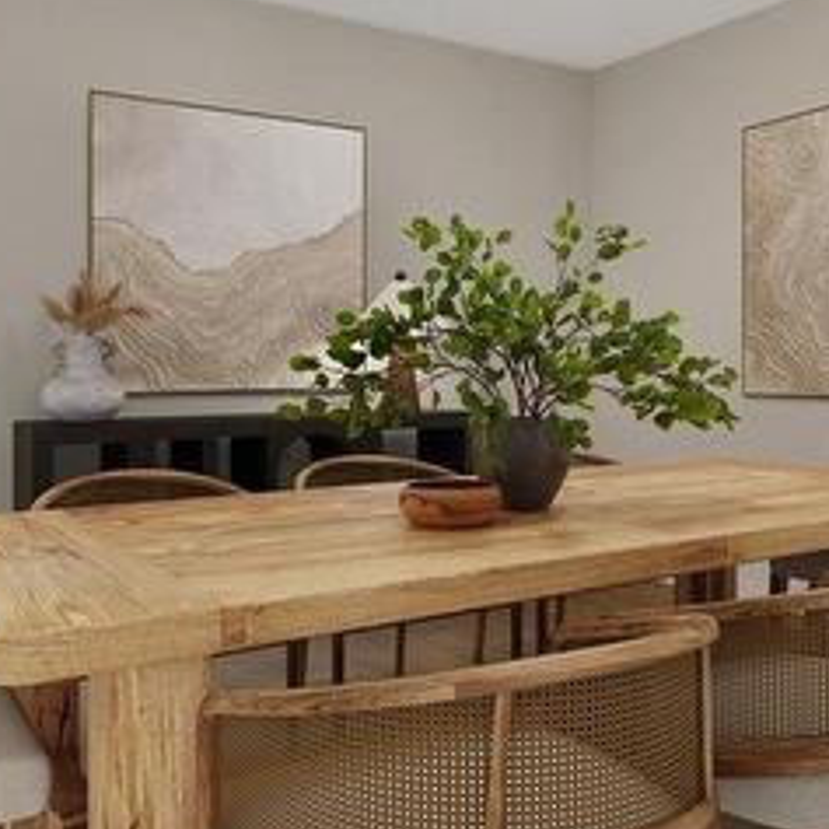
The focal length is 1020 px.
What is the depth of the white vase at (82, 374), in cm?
349.8
